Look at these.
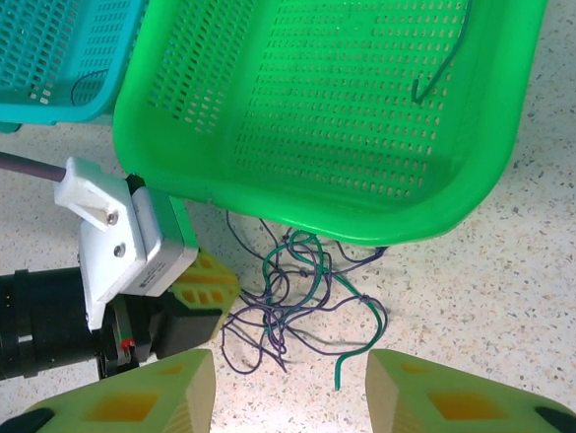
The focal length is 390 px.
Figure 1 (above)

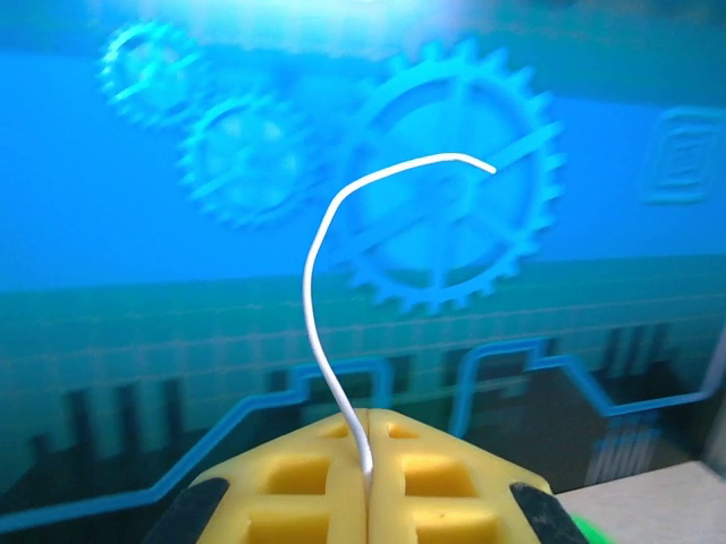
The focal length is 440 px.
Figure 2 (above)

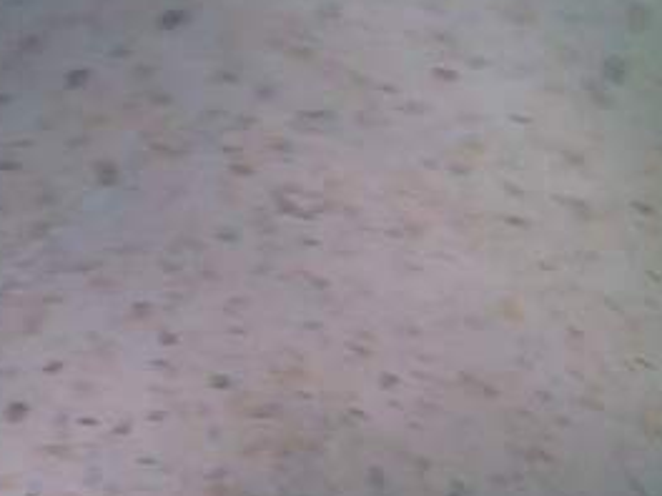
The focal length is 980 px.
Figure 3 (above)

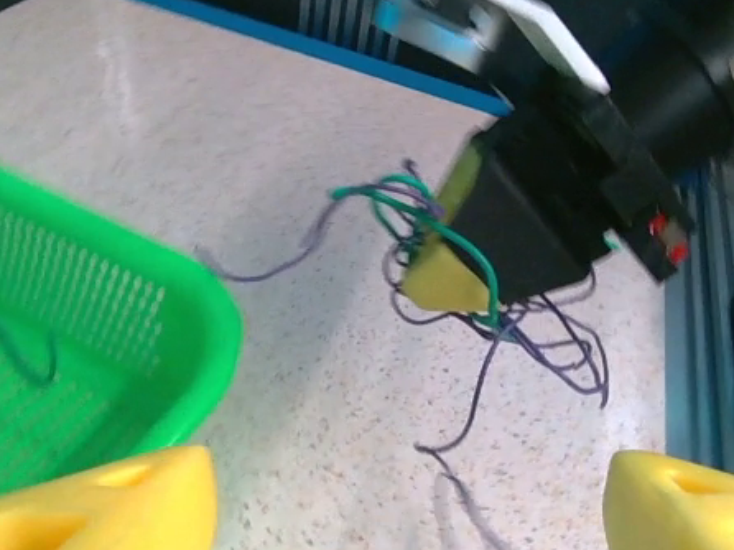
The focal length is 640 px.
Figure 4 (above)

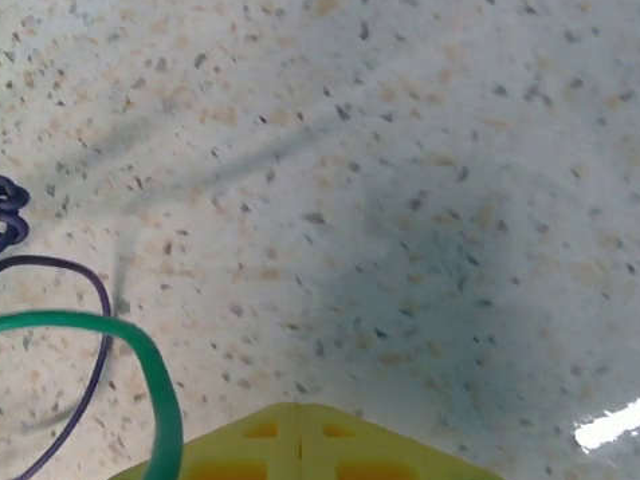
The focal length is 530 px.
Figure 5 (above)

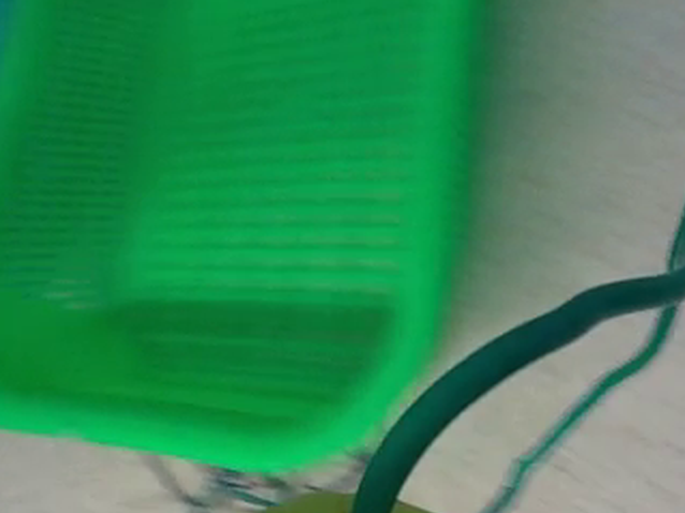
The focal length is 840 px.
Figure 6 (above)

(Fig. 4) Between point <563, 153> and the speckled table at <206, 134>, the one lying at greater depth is the speckled table at <206, 134>.
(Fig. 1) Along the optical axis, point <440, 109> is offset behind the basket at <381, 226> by 9.5 centimeters.
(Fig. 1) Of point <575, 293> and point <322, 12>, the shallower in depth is point <575, 293>.
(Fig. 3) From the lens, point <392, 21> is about 17.7 centimeters away.
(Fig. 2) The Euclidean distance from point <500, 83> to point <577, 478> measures 63.1 centimeters.
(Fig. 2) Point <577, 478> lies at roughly 71.5 centimeters from the camera.
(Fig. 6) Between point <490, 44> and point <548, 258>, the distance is 11.6 centimeters.
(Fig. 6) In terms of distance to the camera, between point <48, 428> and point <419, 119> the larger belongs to point <48, 428>.
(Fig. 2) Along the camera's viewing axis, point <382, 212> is 46.1 centimeters out.
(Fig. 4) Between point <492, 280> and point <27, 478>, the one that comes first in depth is point <492, 280>.
